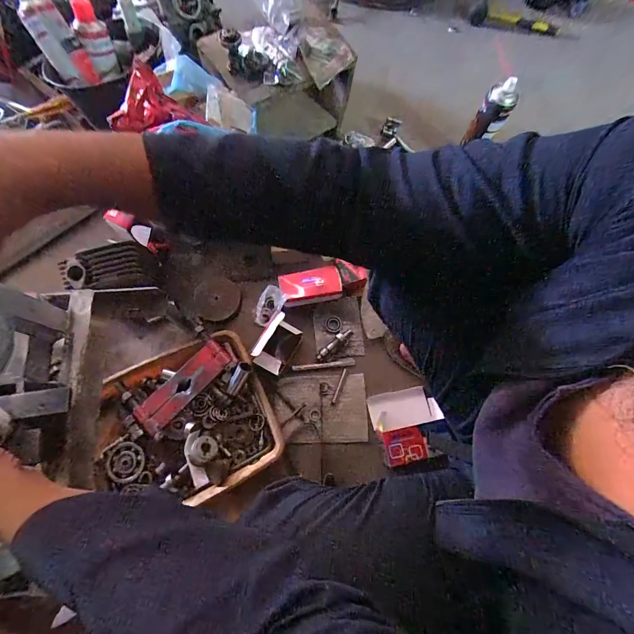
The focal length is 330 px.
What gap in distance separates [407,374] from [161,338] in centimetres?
53.9

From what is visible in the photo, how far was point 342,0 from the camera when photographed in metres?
1.03

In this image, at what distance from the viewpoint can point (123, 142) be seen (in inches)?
8.84

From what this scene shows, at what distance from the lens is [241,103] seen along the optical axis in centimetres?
53.5

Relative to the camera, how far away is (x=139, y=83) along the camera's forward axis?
1.640ft

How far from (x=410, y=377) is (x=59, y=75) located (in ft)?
3.06

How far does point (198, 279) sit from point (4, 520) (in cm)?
48.6

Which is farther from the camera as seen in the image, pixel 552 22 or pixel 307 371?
pixel 552 22

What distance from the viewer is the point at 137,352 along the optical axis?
71.5cm

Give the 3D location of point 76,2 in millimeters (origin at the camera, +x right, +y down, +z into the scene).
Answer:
(-440, -575, 598)

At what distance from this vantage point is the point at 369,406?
683 mm

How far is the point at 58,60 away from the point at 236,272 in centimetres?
51.8

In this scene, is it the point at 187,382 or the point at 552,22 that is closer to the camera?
the point at 187,382

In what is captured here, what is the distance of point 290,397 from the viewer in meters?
0.67

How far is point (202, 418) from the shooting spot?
0.64 m

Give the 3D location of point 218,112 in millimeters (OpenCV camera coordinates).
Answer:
(-161, -337, 539)

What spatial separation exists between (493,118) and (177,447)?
3.131ft

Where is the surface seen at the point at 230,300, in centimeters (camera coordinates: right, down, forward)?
(-19.1, -3.6, 72.3)

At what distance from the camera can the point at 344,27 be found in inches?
42.19

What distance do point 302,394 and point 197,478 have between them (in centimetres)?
24.7

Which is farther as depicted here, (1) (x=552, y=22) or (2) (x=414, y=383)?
(1) (x=552, y=22)
